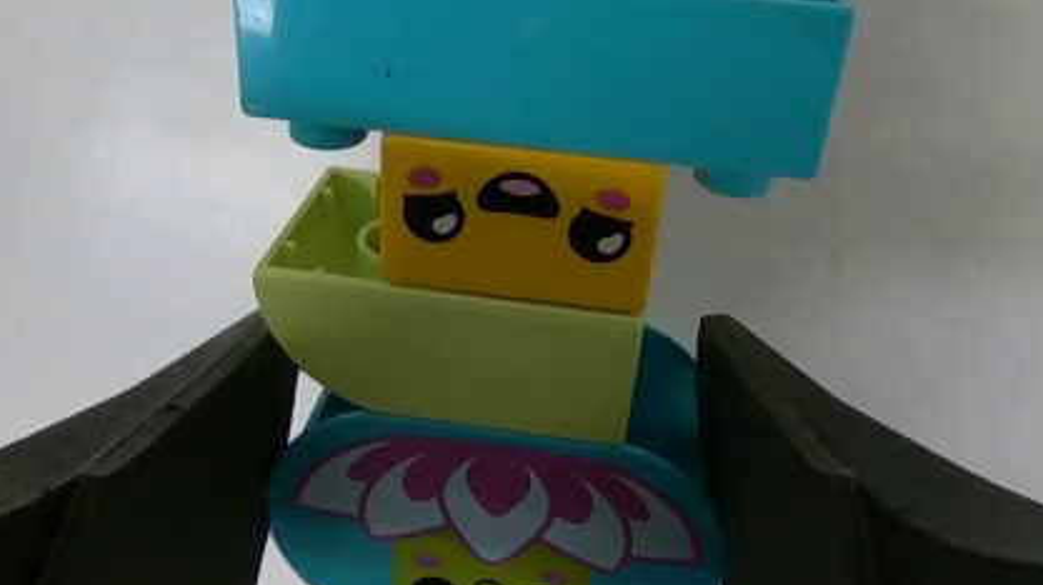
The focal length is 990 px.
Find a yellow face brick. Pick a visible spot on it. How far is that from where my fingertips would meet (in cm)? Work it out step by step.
Where the fingertips would meet: pixel (493, 336), depth ≈ 14.9 cm
Yellow face brick: pixel (513, 223), depth ≈ 11.2 cm
Forward = object depth - fingertip depth = 11.2 - 14.9 = -3.7 cm
Right of the fingertips ≈ 0.4 cm
Down from the fingertips ≈ -1.8 cm
Distance = √(forward² + right² + down²) = √((-3.7)² + 0.4² + (-1.8)²) = 4.1 cm
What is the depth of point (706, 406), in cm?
13.6
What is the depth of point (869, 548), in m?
0.074
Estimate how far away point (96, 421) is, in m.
0.099
